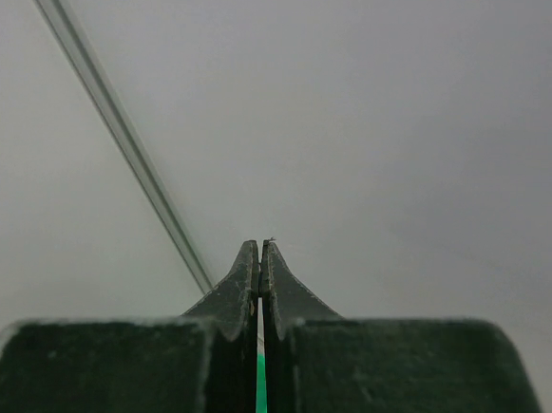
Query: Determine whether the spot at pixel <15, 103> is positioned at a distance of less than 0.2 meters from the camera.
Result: No.
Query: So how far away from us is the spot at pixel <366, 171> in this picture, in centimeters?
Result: About 31 centimeters.
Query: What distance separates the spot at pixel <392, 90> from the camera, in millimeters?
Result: About 246 millimeters.
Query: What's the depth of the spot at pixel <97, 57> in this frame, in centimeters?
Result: About 50 centimeters.
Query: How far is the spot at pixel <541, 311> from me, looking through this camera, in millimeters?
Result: About 272 millimeters.
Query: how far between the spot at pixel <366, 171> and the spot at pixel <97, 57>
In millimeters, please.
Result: About 410 millimeters.
